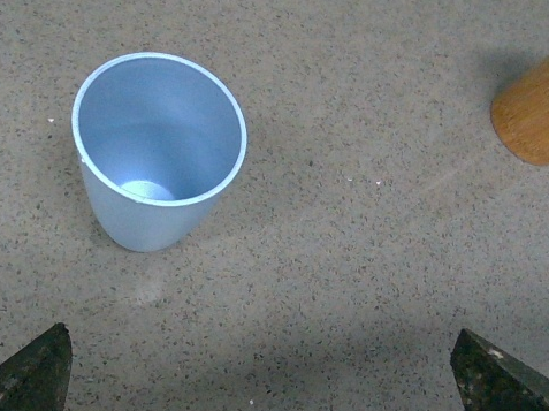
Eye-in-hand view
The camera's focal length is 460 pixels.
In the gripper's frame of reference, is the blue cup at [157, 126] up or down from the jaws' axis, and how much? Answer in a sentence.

In the gripper frame, the vertical correction needed to align with the blue cup at [157, 126] is 0.003m up.

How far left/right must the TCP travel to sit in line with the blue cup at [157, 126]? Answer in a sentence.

Measured sideways from the fingers, the position of the blue cup at [157, 126] is 0.044m left.

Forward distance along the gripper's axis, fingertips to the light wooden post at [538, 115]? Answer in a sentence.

The remaining forward travel before the fingers are even with the light wooden post at [538, 115] is 0.299m.

